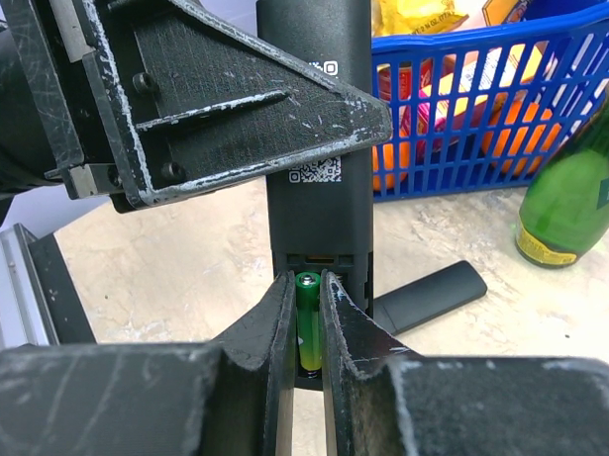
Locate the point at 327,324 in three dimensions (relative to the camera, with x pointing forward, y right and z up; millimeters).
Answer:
(93, 6, -23)

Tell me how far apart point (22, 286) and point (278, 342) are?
498 mm

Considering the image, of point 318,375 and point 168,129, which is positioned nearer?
point 168,129

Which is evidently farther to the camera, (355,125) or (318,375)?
(318,375)

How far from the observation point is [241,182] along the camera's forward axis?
0.430 feet

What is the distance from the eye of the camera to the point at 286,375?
87 millimetres

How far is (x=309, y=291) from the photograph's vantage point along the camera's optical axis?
0.448 ft

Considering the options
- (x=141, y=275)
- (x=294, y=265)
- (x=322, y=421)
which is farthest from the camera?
(x=141, y=275)

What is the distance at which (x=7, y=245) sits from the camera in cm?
49.7

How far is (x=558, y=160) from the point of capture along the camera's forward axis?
11.94 inches

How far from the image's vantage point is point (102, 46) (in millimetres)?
115

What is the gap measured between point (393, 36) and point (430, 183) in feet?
0.613

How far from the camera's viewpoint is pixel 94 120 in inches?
4.91

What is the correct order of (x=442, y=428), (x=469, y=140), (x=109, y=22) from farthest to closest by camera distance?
1. (x=469, y=140)
2. (x=109, y=22)
3. (x=442, y=428)

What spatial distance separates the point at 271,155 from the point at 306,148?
0.038ft

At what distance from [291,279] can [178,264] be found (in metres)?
0.336

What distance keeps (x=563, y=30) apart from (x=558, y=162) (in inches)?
3.91

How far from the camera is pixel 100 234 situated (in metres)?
0.487

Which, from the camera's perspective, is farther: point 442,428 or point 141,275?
point 141,275

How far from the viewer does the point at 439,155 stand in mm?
392

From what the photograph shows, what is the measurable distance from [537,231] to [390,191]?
0.151m

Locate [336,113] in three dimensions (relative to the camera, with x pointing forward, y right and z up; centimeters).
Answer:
(12.3, 1.0, 3.6)

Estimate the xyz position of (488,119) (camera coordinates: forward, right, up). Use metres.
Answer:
(0.338, 0.162, 0.096)
